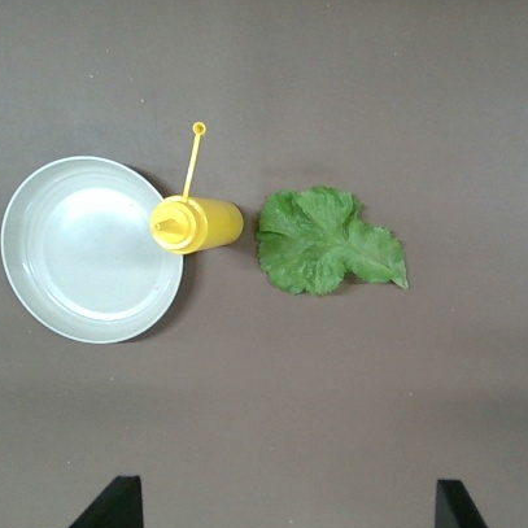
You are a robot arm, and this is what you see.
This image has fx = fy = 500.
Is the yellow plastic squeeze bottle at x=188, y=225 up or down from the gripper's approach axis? up
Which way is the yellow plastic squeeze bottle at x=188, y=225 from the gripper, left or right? left
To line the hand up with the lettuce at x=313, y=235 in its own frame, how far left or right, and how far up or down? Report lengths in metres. 0.001 m to the right; 0.093 m up
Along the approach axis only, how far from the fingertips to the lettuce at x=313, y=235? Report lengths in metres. approx. 0.372 m
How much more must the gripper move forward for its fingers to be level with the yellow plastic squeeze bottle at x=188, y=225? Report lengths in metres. approx. 0.239 m
